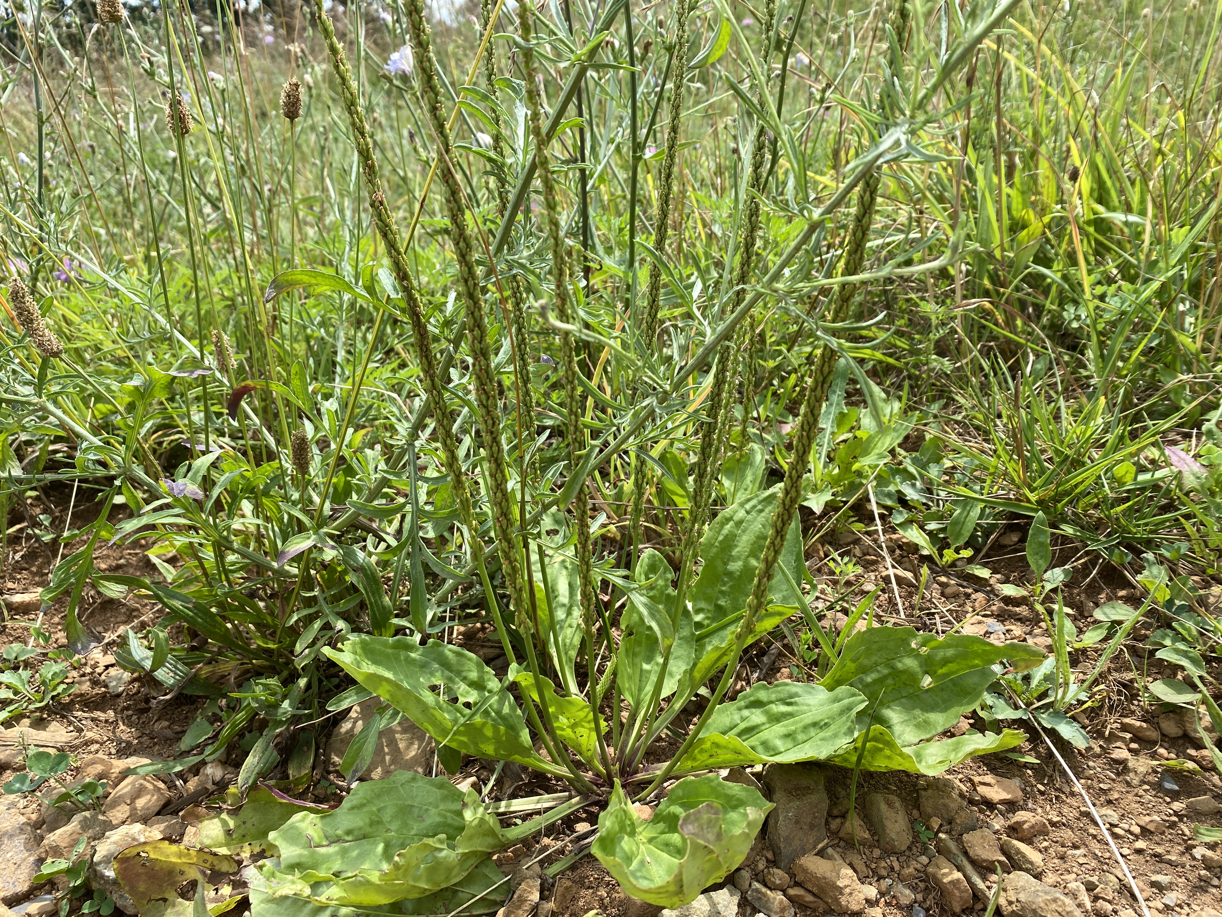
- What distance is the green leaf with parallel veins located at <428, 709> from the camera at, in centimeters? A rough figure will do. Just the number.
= 40
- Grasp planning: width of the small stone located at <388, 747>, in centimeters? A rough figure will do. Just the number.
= 4
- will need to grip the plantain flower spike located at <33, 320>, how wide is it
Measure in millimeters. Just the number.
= 10
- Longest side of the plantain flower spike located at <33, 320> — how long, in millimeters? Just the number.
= 37
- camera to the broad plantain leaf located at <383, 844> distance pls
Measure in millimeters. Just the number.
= 397
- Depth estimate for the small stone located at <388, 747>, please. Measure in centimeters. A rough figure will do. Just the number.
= 47
